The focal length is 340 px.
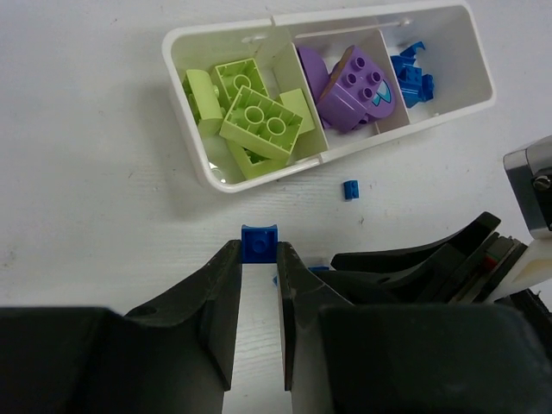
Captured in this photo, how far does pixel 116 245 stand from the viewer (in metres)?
0.221

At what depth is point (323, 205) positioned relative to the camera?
288 millimetres

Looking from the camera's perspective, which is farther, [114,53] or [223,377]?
[114,53]

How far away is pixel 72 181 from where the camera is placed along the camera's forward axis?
0.214 metres

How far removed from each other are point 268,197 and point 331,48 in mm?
135

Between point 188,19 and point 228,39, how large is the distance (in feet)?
0.224

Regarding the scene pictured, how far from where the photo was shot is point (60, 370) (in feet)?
0.098

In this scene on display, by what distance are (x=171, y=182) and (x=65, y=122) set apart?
75 mm

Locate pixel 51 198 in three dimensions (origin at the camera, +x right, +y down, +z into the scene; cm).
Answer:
(-14.2, -0.8, 20.9)

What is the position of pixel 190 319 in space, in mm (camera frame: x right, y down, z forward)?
(-16, 20, 63)

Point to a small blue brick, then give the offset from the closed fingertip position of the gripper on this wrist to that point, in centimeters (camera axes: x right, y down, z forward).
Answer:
(260, 241), offset (-0.2, -0.3, -0.3)

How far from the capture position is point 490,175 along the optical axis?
0.381 meters

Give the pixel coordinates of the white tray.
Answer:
(217, 179)

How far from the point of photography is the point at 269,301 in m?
0.261

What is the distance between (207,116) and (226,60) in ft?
0.191

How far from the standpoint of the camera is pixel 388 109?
10.92 inches

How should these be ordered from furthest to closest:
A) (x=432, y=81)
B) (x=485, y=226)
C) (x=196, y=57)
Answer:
(x=432, y=81) > (x=196, y=57) > (x=485, y=226)

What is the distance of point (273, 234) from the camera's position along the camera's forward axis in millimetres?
148

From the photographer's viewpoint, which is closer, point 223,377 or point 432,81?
point 223,377
